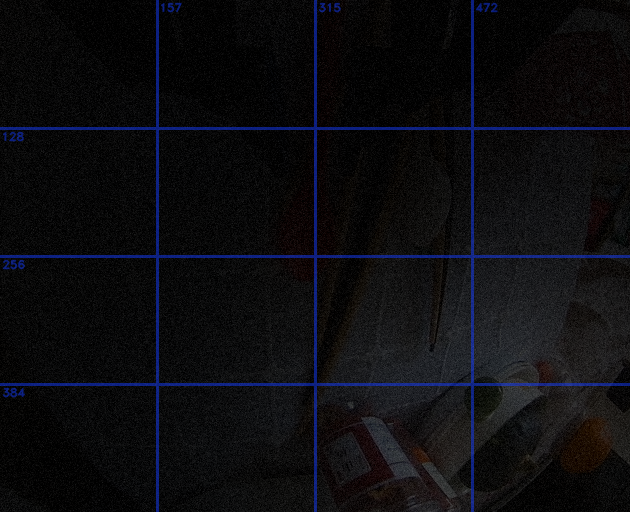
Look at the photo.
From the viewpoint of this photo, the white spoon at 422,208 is 15.6 centimetres away.
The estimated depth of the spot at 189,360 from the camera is 15.2 centimetres.
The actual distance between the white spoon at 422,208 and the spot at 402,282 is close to 5.1 centimetres.
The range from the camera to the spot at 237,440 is 18.1 centimetres.
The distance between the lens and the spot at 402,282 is 18.1 centimetres.
